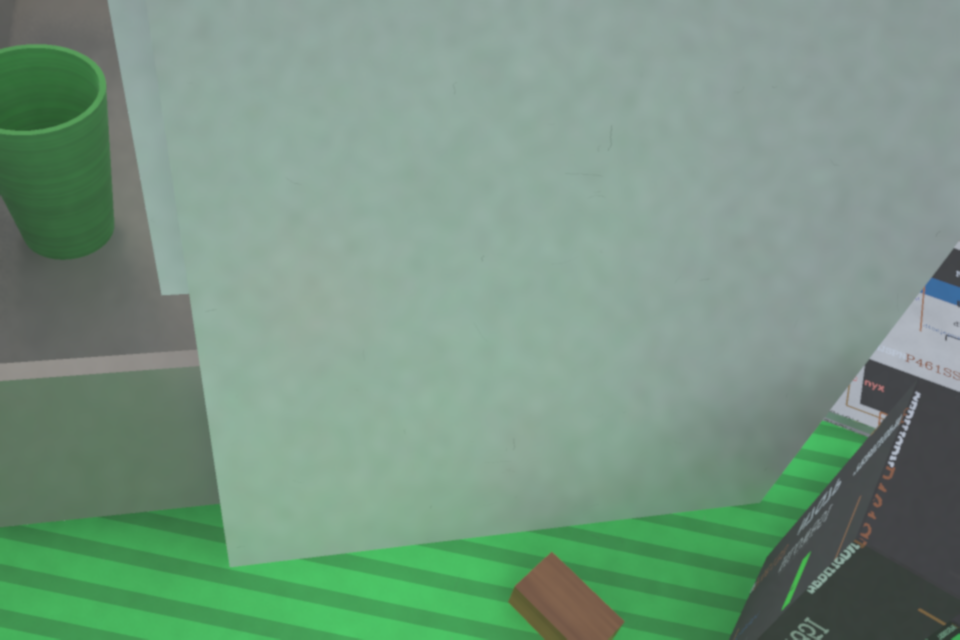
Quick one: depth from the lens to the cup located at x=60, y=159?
about 47.4 cm
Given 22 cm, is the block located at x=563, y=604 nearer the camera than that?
no
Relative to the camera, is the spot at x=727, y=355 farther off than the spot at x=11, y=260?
no
